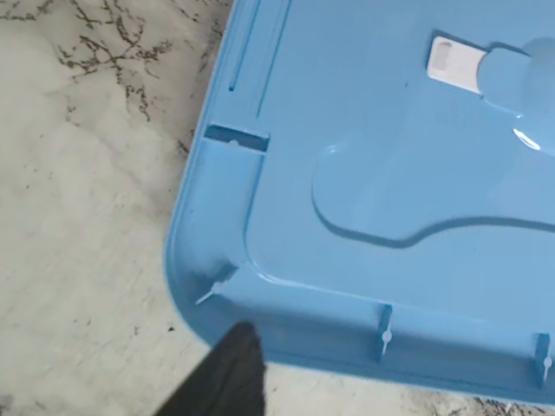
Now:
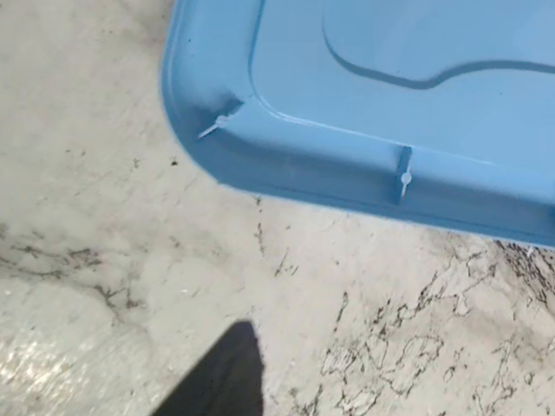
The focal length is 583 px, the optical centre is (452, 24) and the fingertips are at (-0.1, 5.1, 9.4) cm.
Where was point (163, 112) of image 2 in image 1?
[164, 279]
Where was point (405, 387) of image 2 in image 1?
out of view
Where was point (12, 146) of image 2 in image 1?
[25, 318]
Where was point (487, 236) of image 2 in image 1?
[466, 392]
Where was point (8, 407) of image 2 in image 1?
out of view
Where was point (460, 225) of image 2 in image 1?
[439, 383]
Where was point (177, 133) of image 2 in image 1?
[175, 299]
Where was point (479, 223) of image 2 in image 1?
[458, 379]
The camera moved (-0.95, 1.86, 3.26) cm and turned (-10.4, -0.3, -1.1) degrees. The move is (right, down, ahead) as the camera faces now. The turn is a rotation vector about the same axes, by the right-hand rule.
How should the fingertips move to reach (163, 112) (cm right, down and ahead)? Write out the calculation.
In image 1: (164, 279)
Lens distortion: small, but non-square pixels can throw off triangulation
Depth ≈ 20.0 cm
Right of the camera ≈ -10.0 cm
Down from the camera ≈ 2.8 cm
From the fingertips = (right, down, depth) - fingertips = (-10.0, 2.8, 20.0) - (-0.1, 5.1, 9.4) = (-9.9, -2.3, 10.6) cm
Between the fingers? no
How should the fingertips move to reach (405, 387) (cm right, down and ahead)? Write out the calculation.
In image 1: out of view, so can't triangulate
Depth ≈ 23.1 cm
Right of the camera ≈ -1.9 cm
Down from the camera ≈ 13.5 cm
From the fingertips = (right, down, depth) - fingertips = (-1.9, 13.5, 23.1) - (-0.1, 5.1, 9.4) = (-1.8, 8.4, 13.7) cm
Between the fingers? no
